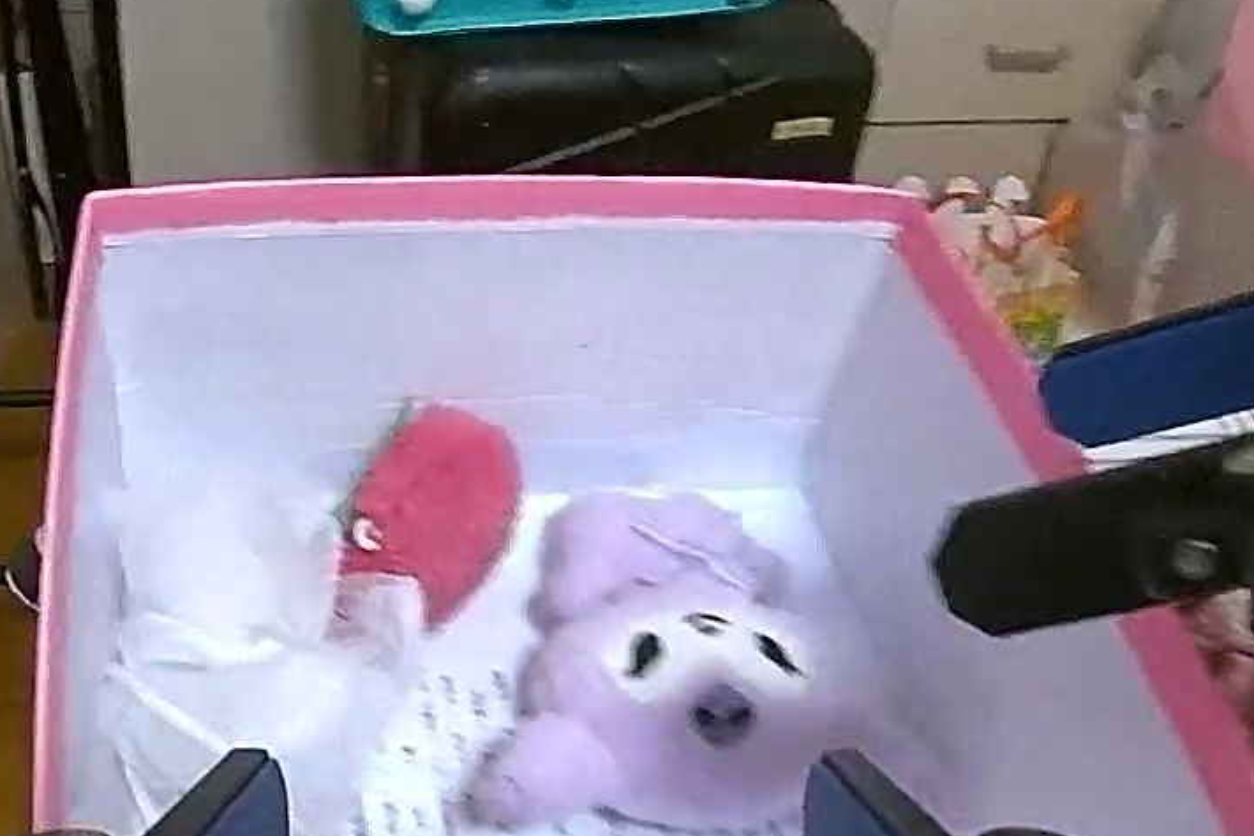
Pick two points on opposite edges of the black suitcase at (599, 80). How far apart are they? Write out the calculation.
Real span ≈ 37.2 cm
Edges: (365, 80), (875, 80)
Span in the image = 875 - 365 = 510 px
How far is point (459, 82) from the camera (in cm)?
83.4
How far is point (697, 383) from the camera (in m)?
0.35
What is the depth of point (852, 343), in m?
0.35
